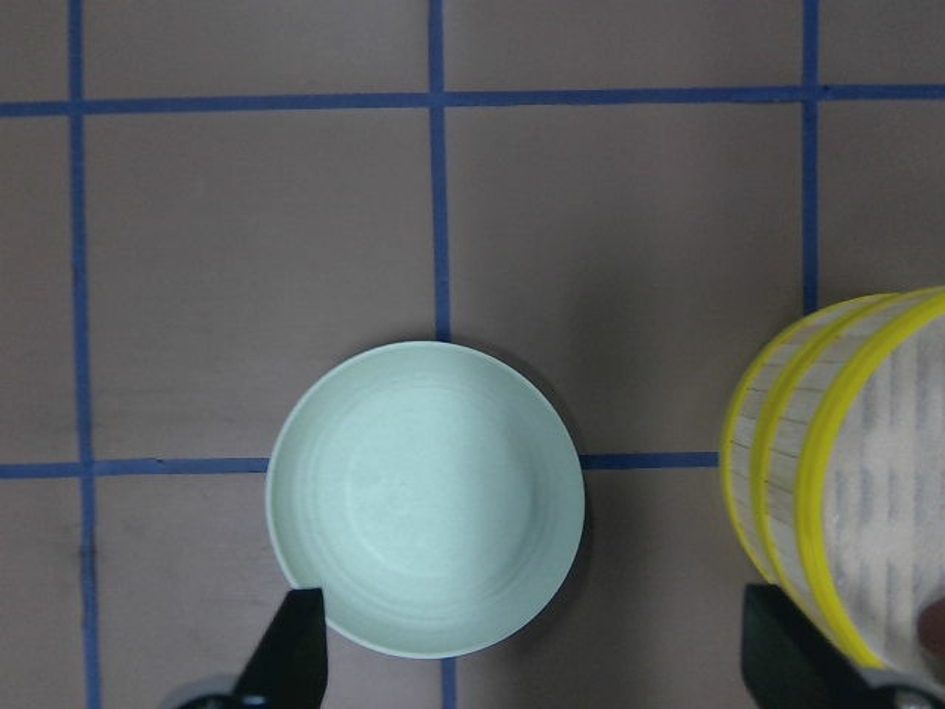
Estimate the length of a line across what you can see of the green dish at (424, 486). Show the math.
Physical size ≈ 20.4 cm
Opposite edges: (317, 382), (534, 615)
Size in the image = √((534 − 317)² + (615 − 382)²) = 318 px
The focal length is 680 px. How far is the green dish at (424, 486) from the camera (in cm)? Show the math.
Distance = focal length × physical size ÷ size in the image = 680 × 20.4 ÷ 318 = 43.6 cm
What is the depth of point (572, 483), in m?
0.437
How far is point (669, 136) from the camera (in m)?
0.455
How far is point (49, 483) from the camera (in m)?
0.466
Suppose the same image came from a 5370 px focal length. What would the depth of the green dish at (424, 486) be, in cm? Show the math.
Distance = focal length × physical size ÷ size in the image = 5370 × 20.4 ÷ 318 = 344.5 cm
